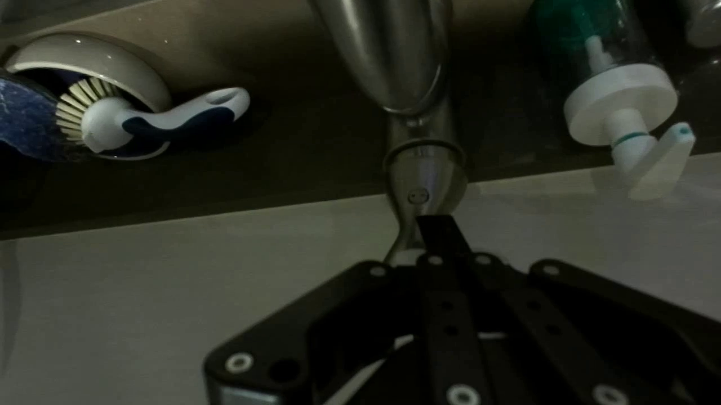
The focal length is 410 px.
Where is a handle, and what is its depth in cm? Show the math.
Pixel: (211, 111)
Opposite edges: (125, 131), (249, 103)
Apparent size = √((249 - 125)² + (131 - 103)²) = 127 px
Physical size ≈ 10.7 cm
Distance from the camera = focal length · physical size / apparent size = 410 · 10.7 / 127 = 34.5 cm
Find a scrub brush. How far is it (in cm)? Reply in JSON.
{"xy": [98, 121], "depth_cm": 34.7}
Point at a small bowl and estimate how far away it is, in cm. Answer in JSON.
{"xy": [79, 54], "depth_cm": 32.4}
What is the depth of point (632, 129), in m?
0.24
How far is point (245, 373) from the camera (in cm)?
8.3
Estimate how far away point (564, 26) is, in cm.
28.7
